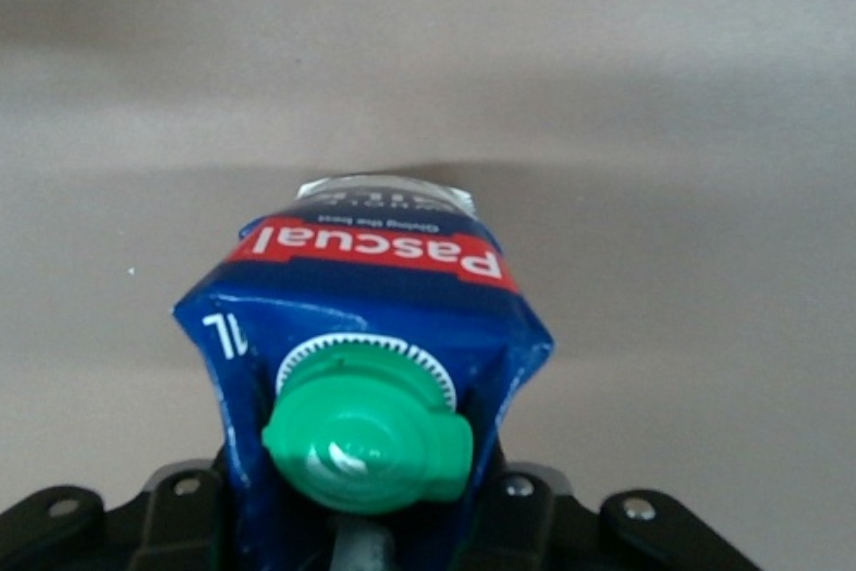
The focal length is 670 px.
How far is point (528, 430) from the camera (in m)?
0.329
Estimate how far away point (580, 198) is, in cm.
30.5
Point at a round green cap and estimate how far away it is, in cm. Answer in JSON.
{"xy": [363, 434], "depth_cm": 10.9}
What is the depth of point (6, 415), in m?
0.324
